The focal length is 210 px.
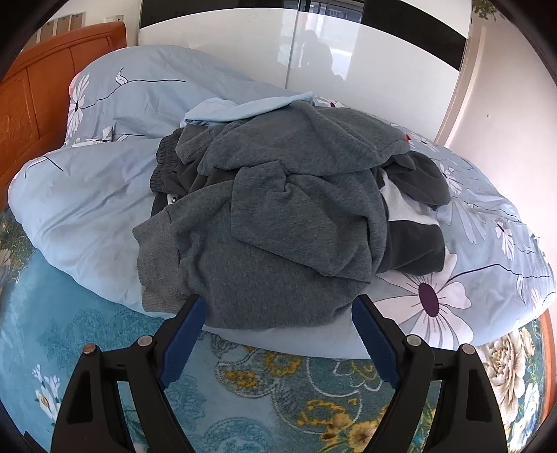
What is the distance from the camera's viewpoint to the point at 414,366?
55 mm

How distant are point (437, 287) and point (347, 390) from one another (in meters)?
0.177

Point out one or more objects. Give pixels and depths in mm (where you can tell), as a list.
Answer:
- white glossy wardrobe (348, 62): 831 mm
- light blue flowered duvet (87, 208)

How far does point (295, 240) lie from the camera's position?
187 mm

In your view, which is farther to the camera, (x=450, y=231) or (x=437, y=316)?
(x=450, y=231)

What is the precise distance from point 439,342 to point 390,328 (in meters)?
0.201

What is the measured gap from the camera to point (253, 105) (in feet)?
0.919

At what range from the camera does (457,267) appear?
0.787 ft

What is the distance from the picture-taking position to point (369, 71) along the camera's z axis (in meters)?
0.841

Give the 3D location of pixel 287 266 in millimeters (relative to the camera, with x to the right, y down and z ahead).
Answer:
(8, 24, 191)

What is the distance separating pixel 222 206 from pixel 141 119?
0.428 meters

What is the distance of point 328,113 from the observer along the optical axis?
0.731 ft

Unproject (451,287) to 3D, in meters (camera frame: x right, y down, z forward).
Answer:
(0.243, 0.067, 0.221)

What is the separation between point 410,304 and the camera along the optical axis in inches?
8.32

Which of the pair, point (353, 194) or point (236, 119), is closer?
point (353, 194)

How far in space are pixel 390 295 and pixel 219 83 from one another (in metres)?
0.663

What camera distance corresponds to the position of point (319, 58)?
840 mm

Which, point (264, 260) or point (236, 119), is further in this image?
point (236, 119)
